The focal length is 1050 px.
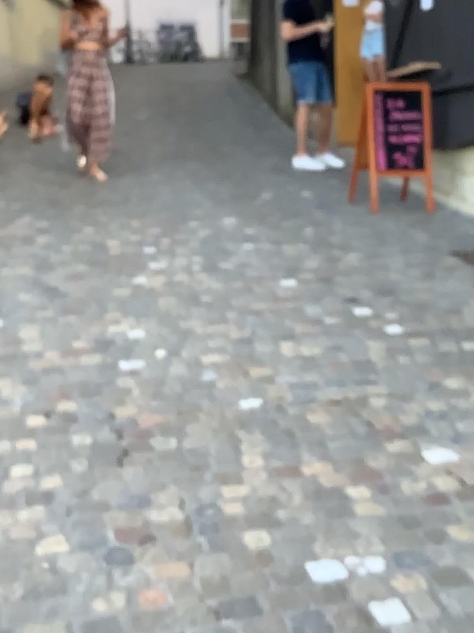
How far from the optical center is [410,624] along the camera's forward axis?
240cm

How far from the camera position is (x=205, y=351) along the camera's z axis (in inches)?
169

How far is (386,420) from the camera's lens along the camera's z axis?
11.8 ft

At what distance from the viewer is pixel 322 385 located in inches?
154

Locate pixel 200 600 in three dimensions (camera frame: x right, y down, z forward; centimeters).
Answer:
(-8, 65, 250)

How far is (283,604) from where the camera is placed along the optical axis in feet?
8.14

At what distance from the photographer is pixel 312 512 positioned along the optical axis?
2932 mm

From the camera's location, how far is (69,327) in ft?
15.1

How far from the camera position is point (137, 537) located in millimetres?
2783

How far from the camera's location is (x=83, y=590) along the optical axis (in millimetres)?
2529
